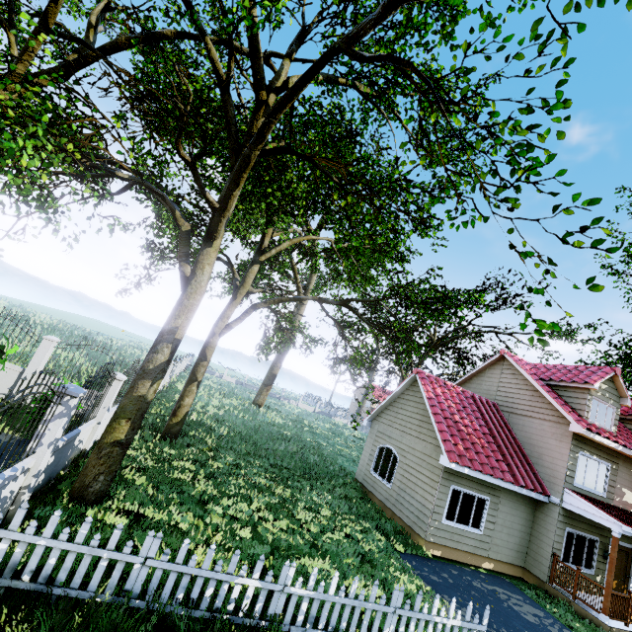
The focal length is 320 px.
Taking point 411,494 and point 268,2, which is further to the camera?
point 411,494

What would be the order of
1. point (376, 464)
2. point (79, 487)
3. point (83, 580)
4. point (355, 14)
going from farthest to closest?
point (376, 464) > point (355, 14) > point (79, 487) > point (83, 580)

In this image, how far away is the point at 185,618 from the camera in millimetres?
5094

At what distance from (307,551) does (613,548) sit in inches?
424

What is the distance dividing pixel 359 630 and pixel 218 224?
9.35 metres

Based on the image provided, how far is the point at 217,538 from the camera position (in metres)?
6.97

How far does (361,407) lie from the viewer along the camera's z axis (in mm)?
65000

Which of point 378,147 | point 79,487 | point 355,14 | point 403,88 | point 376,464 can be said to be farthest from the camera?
point 376,464

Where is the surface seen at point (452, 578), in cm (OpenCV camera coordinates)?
(437, 837, 1009)

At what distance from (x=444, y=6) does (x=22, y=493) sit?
13790 millimetres

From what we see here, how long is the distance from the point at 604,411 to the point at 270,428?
63.6 feet

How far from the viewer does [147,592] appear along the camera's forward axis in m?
4.97

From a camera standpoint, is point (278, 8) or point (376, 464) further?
point (376, 464)

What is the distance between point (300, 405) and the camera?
174 feet

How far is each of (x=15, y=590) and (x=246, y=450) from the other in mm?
10608

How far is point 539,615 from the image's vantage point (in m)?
9.82

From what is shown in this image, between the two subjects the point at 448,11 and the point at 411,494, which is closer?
the point at 448,11

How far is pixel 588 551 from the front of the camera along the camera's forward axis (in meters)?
12.8

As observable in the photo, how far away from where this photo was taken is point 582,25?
399 cm

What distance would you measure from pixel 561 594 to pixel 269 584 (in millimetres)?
12520

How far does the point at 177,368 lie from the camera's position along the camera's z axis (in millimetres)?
27484

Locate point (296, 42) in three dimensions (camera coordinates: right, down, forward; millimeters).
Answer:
(-587, -8330, 9641)

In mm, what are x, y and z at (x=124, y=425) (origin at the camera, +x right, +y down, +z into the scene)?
(-4238, 2420, 7008)
